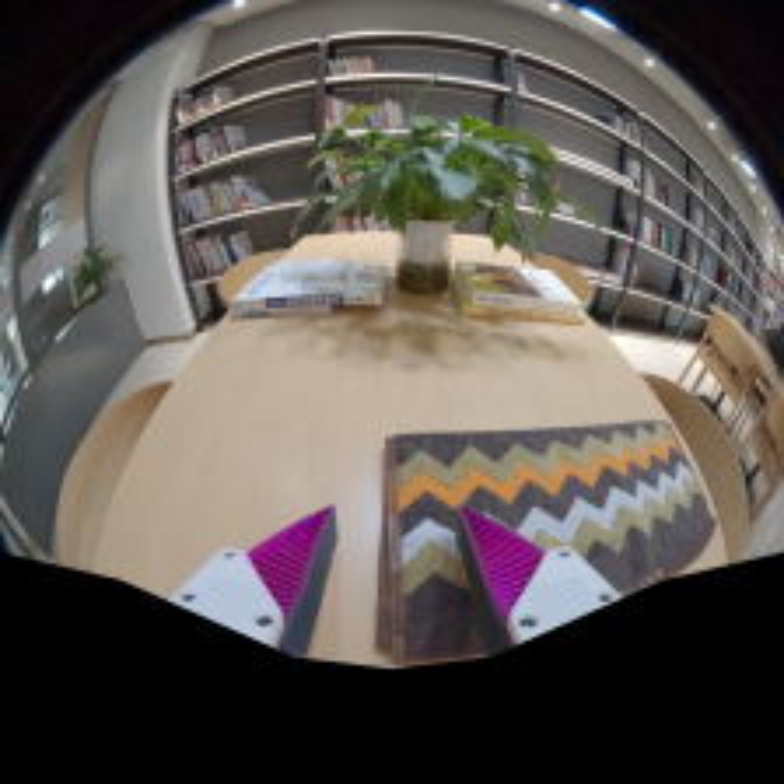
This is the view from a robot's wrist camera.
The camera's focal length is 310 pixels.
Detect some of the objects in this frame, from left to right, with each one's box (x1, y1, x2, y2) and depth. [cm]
1. wooden chair: [217, 248, 284, 304]; 75.9 cm
2. book: [231, 259, 385, 315]; 48.8 cm
3. green potted plant: [294, 77, 595, 294]; 30.9 cm
4. zigzag patterned placemat: [378, 424, 714, 658]; 19.6 cm
5. book: [452, 273, 584, 326]; 46.0 cm
6. book: [455, 259, 581, 312]; 46.3 cm
7. wooden chair: [536, 252, 595, 312]; 81.2 cm

